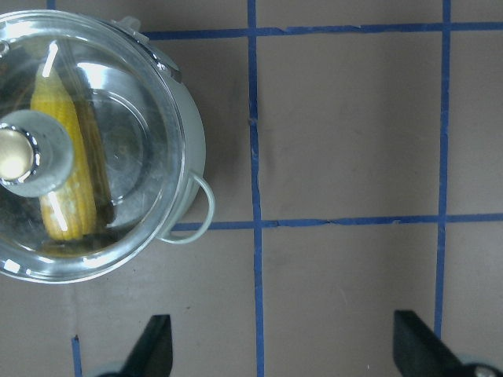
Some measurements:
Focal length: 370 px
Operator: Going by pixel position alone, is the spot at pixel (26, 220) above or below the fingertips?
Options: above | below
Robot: above
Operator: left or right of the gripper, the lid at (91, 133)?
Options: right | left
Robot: left
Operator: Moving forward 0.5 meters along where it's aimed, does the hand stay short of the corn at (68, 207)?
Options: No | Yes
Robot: No
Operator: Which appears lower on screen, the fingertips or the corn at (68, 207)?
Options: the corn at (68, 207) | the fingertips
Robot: the fingertips
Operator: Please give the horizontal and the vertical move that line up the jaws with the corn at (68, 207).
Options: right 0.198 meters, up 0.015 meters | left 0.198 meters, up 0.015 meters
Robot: left 0.198 meters, up 0.015 meters
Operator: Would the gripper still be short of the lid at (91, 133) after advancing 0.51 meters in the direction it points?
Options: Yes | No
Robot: No
